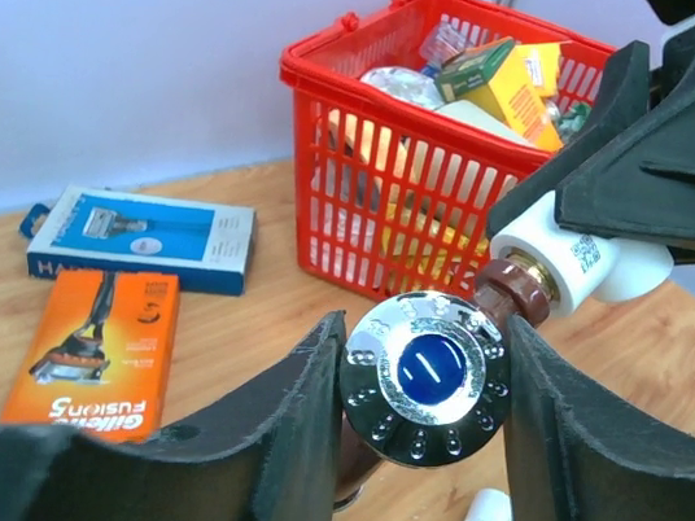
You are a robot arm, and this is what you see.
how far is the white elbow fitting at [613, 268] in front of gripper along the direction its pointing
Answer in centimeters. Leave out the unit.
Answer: 4.3
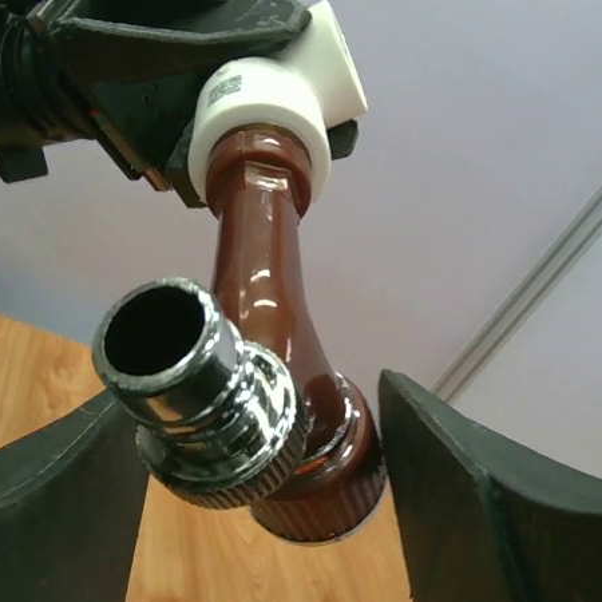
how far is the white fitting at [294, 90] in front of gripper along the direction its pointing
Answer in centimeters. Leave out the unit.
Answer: 5.7
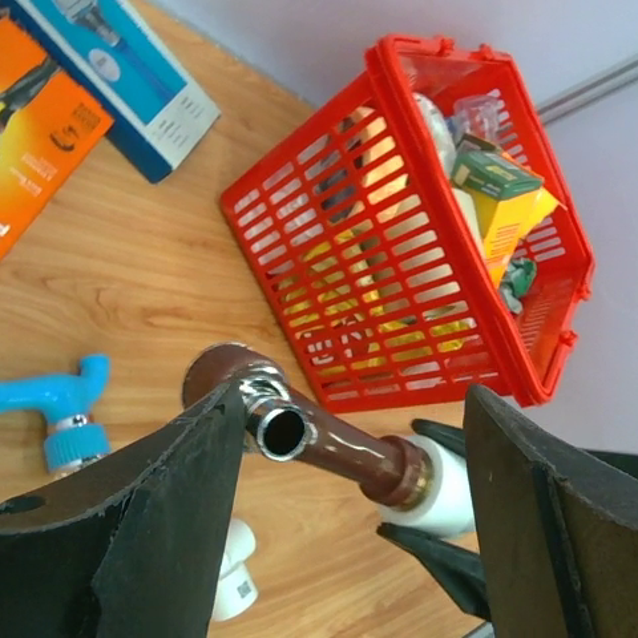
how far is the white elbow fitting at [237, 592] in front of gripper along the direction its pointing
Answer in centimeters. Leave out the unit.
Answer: 3.0
